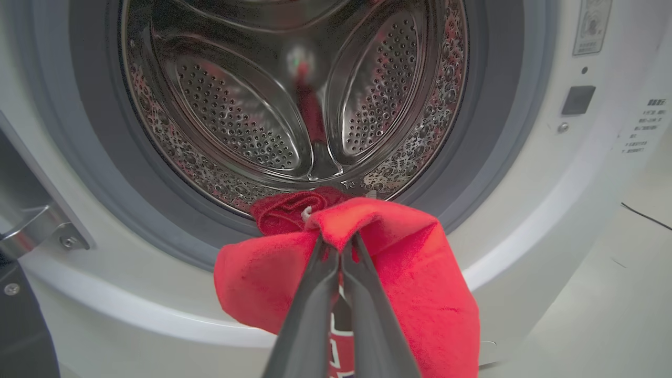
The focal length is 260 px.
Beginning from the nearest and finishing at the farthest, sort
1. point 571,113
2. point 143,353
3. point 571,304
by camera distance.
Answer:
point 571,113
point 143,353
point 571,304

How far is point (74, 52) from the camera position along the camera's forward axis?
0.415ft

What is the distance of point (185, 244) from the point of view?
0.194 metres

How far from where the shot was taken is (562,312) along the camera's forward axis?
1.613ft

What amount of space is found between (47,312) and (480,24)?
382mm

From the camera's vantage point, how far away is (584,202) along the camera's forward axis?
0.201 meters

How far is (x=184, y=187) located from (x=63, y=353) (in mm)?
184

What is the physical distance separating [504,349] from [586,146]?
306 millimetres

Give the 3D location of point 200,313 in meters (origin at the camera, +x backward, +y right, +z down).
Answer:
(-0.235, -0.122, 0.116)

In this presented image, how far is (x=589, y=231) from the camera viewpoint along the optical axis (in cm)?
22.4

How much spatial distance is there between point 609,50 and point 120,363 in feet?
1.510

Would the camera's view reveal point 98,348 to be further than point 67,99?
Yes

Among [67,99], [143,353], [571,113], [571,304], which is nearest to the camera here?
[67,99]

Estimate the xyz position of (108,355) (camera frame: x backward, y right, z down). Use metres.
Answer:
(-0.223, -0.204, 0.152)

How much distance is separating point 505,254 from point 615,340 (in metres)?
0.464

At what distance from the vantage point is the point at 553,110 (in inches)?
6.74

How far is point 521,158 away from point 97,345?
381 mm

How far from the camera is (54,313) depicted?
7.38 inches

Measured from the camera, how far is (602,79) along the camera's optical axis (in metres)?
0.162

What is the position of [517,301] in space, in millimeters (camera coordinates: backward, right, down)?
(-275, 201, 125)

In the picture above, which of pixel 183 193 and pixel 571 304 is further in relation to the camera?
pixel 571 304

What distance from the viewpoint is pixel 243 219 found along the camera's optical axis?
0.871 feet
